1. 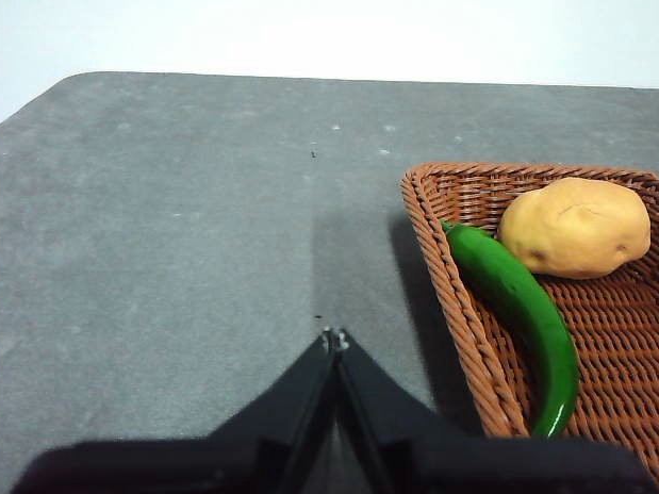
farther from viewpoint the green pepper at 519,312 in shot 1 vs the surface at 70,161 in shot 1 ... The surface at 70,161 in shot 1.
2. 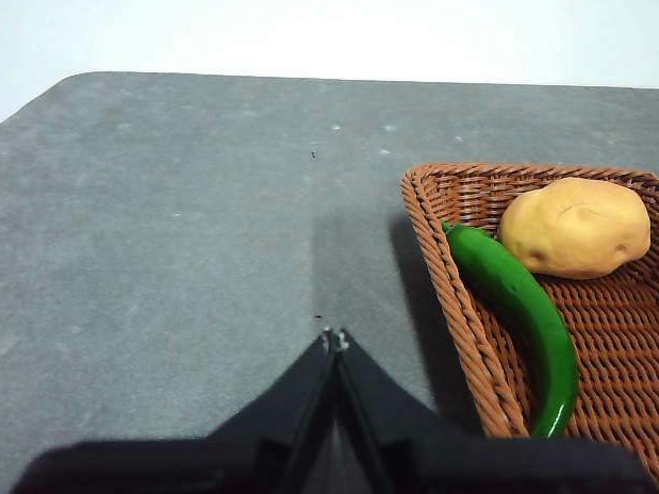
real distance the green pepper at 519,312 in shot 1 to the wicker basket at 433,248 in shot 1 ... 0.06 m.
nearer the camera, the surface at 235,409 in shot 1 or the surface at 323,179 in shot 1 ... The surface at 235,409 in shot 1.
